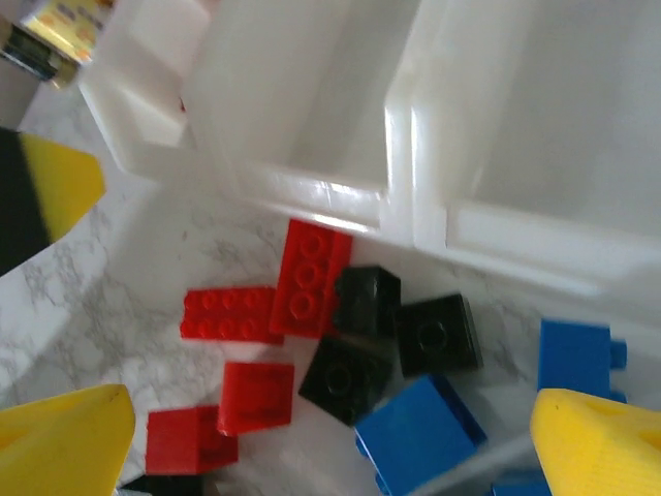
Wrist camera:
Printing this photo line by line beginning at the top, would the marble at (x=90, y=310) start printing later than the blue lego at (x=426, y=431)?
no
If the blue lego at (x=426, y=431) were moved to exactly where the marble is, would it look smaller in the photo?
yes
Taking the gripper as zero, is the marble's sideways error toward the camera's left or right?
left
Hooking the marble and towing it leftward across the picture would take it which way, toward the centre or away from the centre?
away from the centre
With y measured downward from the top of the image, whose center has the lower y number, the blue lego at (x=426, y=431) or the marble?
the marble
